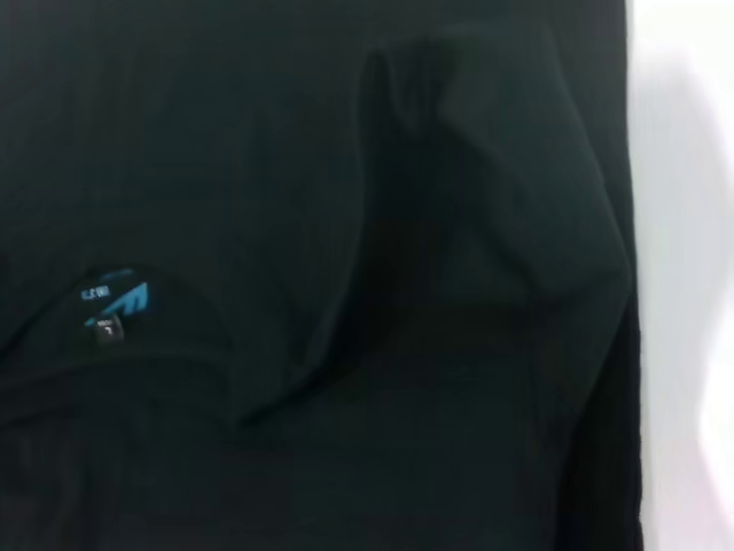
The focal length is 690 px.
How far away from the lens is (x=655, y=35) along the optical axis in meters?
0.303

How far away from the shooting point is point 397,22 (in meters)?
0.345
